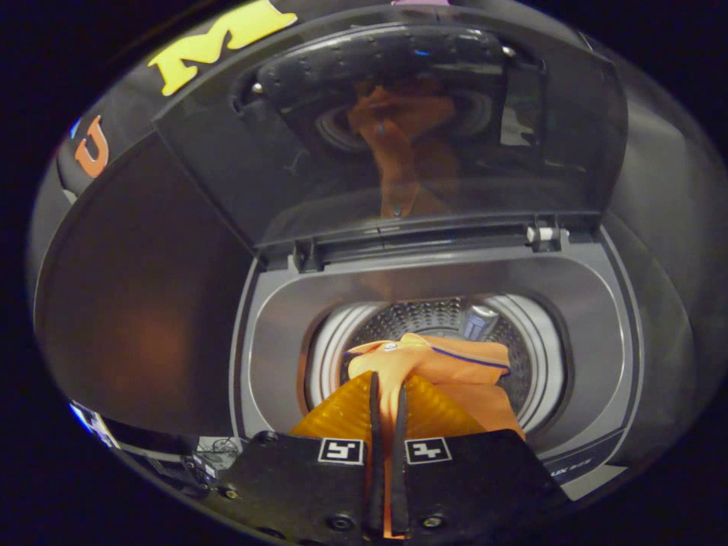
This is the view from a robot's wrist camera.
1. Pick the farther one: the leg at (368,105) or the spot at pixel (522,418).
I don't see a leg.
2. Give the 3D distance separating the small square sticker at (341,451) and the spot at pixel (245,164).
I get 0.217 metres.
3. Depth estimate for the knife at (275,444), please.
I can't spot any knife.
